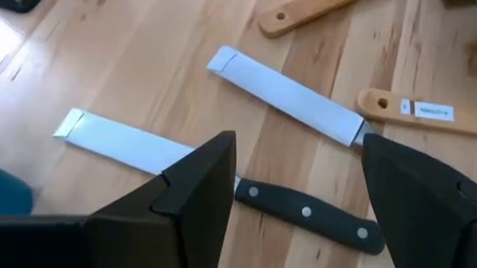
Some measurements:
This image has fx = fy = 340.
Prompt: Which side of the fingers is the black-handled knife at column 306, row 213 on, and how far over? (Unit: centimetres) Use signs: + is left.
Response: -1.3

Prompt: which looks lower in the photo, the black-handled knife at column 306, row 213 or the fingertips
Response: The black-handled knife at column 306, row 213.

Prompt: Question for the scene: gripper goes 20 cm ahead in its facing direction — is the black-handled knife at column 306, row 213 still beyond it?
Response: No.

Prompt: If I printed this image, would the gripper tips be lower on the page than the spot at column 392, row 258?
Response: No.

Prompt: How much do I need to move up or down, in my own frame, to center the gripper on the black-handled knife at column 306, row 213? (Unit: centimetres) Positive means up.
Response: -9.0

